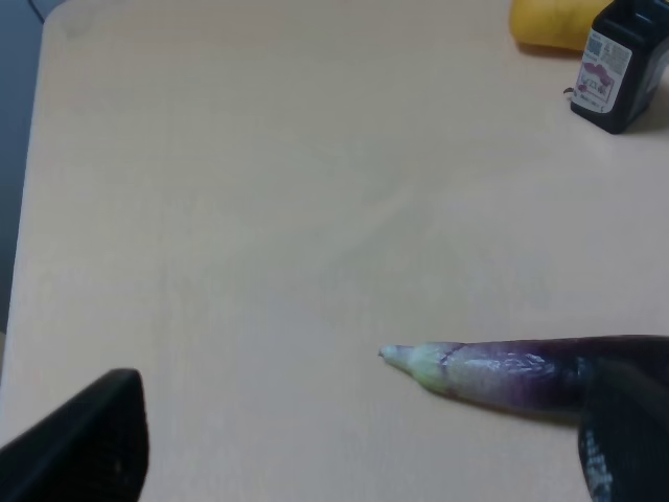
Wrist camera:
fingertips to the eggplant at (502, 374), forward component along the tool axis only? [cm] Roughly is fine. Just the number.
15

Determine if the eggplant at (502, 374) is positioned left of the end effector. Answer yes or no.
No

